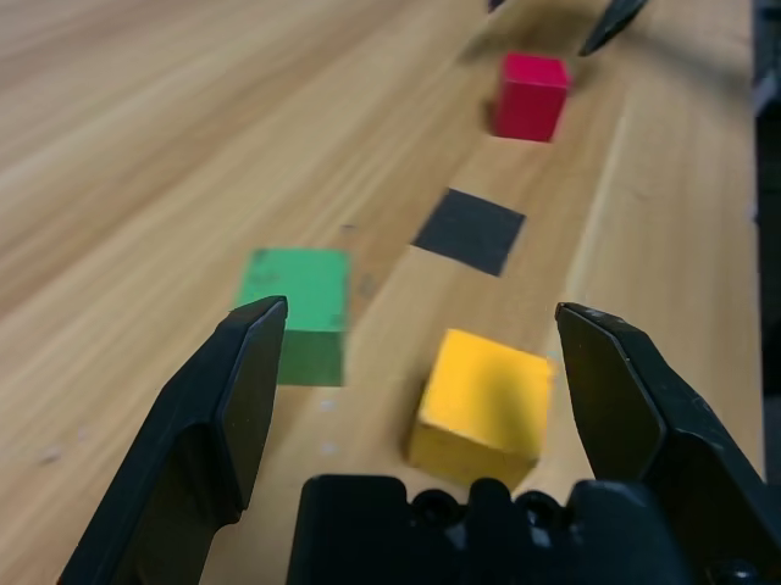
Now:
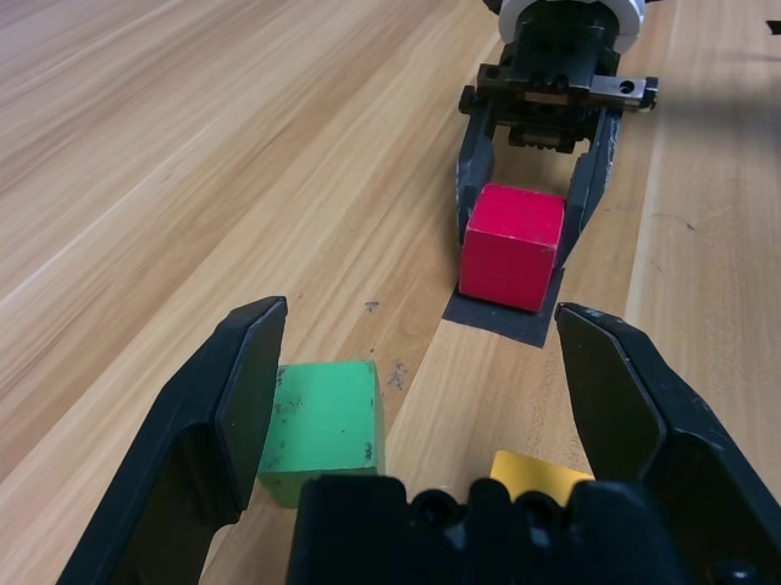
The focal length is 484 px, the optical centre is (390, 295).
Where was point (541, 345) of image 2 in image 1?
[498, 274]
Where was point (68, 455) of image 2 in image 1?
[46, 321]
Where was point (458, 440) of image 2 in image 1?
[413, 343]
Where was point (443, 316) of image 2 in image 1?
[412, 242]
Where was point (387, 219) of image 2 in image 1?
[370, 158]
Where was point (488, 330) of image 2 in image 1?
[452, 258]
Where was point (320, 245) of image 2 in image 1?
[305, 172]
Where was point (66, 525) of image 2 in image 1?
[40, 379]
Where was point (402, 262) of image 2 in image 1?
[380, 195]
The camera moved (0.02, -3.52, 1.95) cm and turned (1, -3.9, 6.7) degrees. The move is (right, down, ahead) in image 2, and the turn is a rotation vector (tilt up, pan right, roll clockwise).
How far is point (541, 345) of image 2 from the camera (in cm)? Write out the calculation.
Same point in image 1: (498, 274)
Lens distortion: small
With the camera's turn undone = (498, 274) rotated by (-1, 3.9, -6.7) degrees = (530, 268)
Parallax in y = 268 - 345 = -77 px
Pixels from centre = 268 - 295 = -27 px
Depth = (focal length × move down - pixels from centre × move ahead) / parallax = (484 × (-3.52) - (-27) × 1.95) / (-77) = (-1703.68 - (-52.65)) / (-77) = -1651.03 / (-77) = 21.4 cm
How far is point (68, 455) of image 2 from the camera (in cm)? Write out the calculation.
Same point in image 1: (46, 321)
Lens distortion: small
With the camera's turn undone = (46, 321) rotated by (-1, 3.9, -6.7) degrees = (98, 365)
Parallax in y = 365 - 455 = -90 px
Pixels from centre = 365 - 295 = 70 px
Depth = (focal length × move down - pixels from centre × move ahead) / parallax = (484 × (-3.52) - 70 × 1.95) / (-90) = (-1703.68 - 136.5) / (-90) = -1840.18 / (-90) = 20.4 cm
